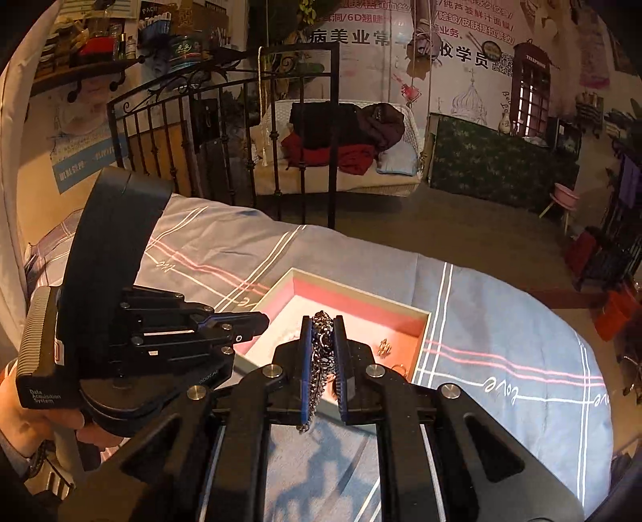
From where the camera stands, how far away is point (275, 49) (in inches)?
25.15

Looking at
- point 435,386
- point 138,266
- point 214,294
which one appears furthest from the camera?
point 214,294

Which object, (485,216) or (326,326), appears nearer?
(326,326)

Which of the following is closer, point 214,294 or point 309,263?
point 214,294

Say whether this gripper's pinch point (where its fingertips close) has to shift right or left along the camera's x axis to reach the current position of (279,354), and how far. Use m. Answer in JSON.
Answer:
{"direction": "left", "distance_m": 0.017}

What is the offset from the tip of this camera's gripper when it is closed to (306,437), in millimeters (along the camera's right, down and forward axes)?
(-15, 144, 74)

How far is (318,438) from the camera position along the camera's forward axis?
0.20 meters

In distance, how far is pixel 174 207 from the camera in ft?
2.02

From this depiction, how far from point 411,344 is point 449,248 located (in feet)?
4.25

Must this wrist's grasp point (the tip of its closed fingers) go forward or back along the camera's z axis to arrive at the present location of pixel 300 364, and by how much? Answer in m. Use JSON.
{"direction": "back", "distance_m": 0.046}

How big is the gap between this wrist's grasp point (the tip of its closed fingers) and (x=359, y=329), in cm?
20.5

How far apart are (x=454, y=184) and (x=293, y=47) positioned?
1996 mm

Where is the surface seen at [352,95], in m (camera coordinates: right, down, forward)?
(0.330, -1.685, 2.127)

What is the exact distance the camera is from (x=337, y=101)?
75.2 cm

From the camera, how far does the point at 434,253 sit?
1.36m

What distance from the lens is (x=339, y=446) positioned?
0.20 meters

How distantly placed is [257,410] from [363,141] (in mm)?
1612

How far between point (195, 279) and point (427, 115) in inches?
103.61

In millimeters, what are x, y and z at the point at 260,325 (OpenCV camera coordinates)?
(-47, 51, 184)

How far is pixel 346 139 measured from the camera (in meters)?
1.44

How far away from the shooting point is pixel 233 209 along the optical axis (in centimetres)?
62.5

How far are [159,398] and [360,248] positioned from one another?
438mm

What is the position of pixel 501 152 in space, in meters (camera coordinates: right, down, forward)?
(1.743, -1.022, 1.735)

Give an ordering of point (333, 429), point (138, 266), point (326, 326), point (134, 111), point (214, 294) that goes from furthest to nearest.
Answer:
point (134, 111)
point (214, 294)
point (333, 429)
point (326, 326)
point (138, 266)

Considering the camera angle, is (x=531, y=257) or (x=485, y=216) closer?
(x=531, y=257)

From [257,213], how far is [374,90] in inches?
88.67

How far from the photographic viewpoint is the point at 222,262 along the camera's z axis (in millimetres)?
450
